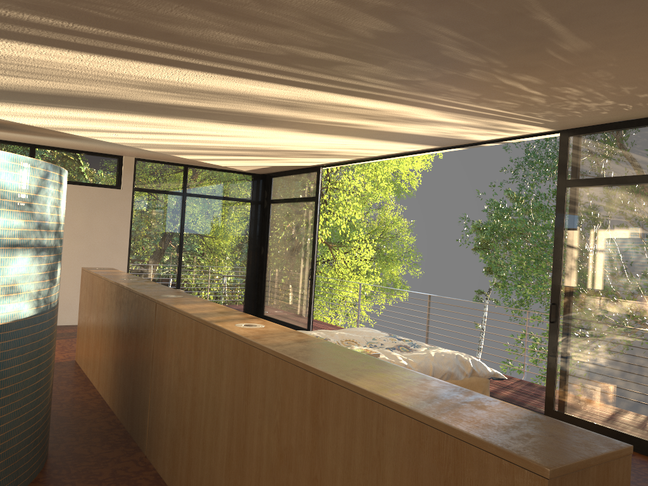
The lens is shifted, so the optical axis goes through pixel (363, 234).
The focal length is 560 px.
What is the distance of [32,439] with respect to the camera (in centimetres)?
300

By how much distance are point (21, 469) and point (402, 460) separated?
243 centimetres

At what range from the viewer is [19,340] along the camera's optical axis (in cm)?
282

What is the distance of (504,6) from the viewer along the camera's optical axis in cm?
134

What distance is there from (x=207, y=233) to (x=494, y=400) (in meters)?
8.06

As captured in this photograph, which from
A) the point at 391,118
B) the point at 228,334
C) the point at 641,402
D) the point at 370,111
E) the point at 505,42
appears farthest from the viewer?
the point at 641,402

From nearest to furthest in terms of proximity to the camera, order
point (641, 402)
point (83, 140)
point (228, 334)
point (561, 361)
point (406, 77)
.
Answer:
point (406, 77) < point (228, 334) < point (83, 140) < point (641, 402) < point (561, 361)

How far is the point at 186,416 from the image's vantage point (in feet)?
9.49

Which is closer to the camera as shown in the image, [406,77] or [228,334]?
[406,77]

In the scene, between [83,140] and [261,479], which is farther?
[83,140]

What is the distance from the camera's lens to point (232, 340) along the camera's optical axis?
2.46m

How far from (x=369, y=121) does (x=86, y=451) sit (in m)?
2.69

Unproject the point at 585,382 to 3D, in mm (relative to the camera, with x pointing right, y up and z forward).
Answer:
(1775, -1184, 4478)

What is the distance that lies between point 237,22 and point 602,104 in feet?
8.55

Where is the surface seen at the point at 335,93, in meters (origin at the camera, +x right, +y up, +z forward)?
(-0.12, 0.60, 2.37)

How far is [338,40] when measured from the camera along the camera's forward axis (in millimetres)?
1547

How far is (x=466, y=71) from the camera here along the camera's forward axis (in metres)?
2.07

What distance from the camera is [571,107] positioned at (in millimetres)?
3343

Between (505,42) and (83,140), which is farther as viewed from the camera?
(83,140)

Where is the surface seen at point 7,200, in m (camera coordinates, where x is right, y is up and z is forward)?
(-1.70, 0.16, 2.67)

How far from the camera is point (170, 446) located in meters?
3.08

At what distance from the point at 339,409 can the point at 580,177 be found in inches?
141

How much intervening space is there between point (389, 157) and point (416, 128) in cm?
294
